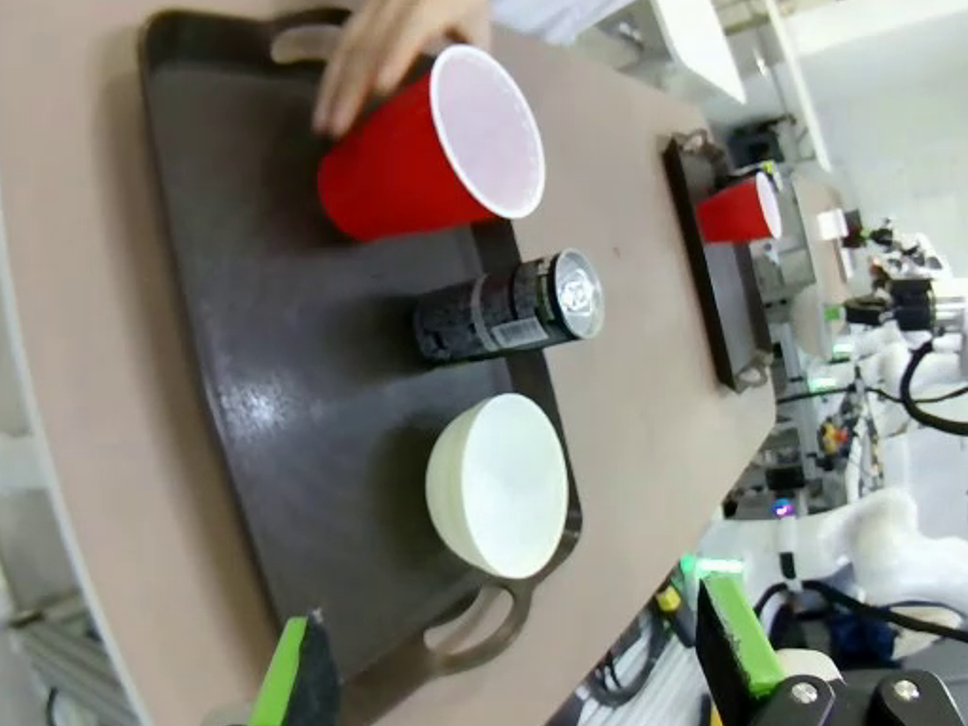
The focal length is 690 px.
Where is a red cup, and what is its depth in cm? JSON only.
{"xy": [449, 154], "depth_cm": 32.0}
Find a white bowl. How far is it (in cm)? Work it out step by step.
Pixel: (498, 471)
Endpoints: (496, 396), (496, 573)
Size in the image = 573 - 396 = 177 px
Physical size ~ 10.4 cm
Distance from the camera = focal length * physical size / size in the image = 690 * 10.4 / 177 = 40.5 cm
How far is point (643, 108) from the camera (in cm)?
91.6
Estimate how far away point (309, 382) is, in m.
0.362
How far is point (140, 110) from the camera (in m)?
0.304
